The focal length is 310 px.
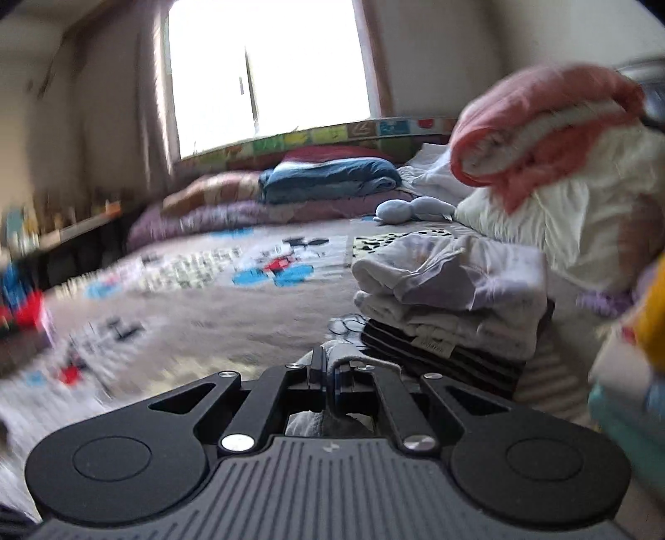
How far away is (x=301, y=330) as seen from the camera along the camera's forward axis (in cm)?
41.8

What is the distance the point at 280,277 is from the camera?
24.30 inches

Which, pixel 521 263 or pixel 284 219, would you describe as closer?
pixel 521 263

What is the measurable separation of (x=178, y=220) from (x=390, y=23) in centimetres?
151.6

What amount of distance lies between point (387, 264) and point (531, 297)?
14.8 cm

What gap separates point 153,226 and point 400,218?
3.824ft

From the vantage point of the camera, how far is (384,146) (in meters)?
1.466

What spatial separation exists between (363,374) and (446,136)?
5.349 feet

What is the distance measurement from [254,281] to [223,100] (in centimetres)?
148.5

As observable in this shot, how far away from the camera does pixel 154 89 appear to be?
4.326 ft

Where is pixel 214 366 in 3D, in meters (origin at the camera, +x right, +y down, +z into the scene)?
(-0.148, 0.110, 0.361)

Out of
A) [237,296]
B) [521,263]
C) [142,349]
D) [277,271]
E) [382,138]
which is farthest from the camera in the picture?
[382,138]

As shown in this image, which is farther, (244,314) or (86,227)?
(86,227)

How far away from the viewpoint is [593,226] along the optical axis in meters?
0.371

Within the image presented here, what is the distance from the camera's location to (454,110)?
1.374 m

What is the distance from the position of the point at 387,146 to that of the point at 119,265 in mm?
1358

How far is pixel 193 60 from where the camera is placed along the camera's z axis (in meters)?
1.413

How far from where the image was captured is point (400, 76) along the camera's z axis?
1.345m

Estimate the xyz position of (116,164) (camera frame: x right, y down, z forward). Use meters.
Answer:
(-1.436, -0.770, 1.588)

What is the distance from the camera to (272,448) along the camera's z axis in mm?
55

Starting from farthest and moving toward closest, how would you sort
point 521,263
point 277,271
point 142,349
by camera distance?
point 277,271
point 142,349
point 521,263

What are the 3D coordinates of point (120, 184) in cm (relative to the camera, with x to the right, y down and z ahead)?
(-140.1, -63.2, 163.6)

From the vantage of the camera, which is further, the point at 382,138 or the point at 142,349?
the point at 382,138
